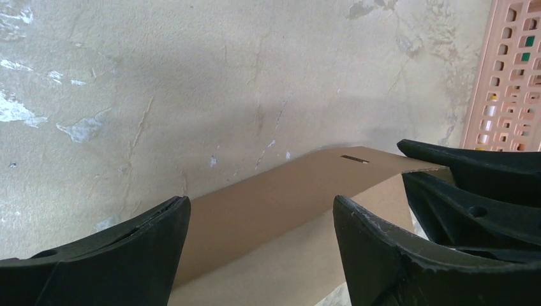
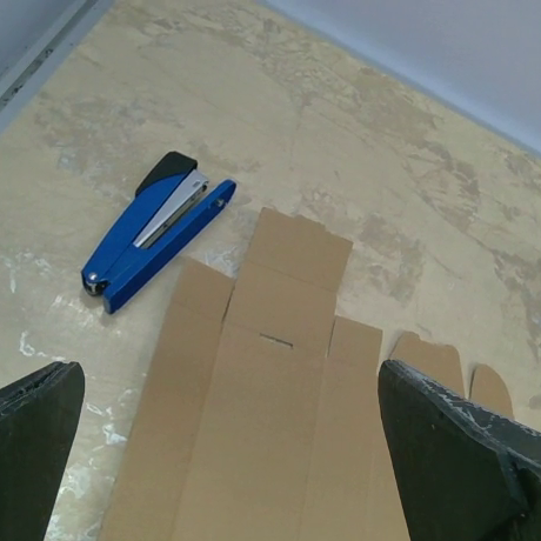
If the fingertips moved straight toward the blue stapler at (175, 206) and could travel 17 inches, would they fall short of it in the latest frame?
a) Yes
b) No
b) No
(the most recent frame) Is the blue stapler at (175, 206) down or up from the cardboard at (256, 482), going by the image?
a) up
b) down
a) up
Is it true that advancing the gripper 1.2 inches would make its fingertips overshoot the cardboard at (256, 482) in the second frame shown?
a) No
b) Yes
a) No
